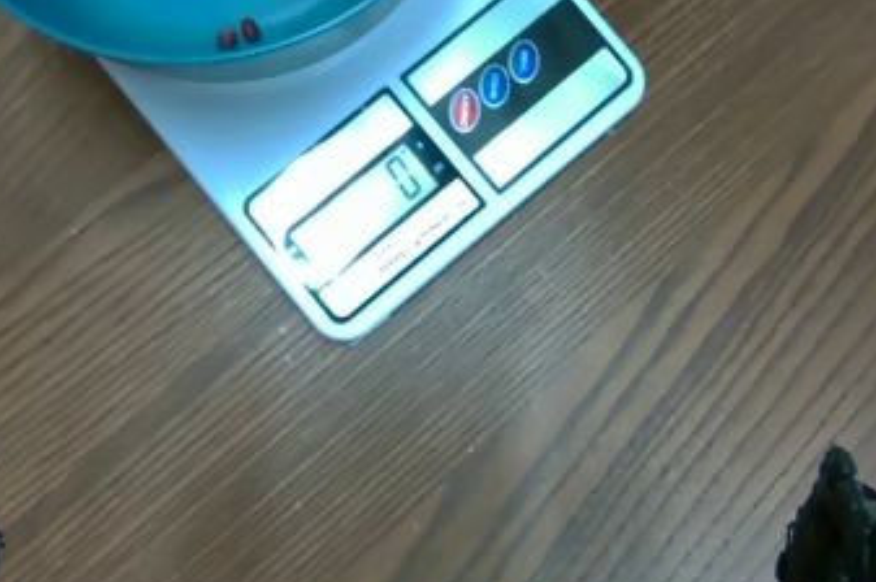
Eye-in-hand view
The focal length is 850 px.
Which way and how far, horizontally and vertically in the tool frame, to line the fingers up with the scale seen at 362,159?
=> 1.4 centimetres to the left; 4.3 centimetres down.
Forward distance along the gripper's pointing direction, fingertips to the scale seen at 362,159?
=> About 20.8 centimetres.
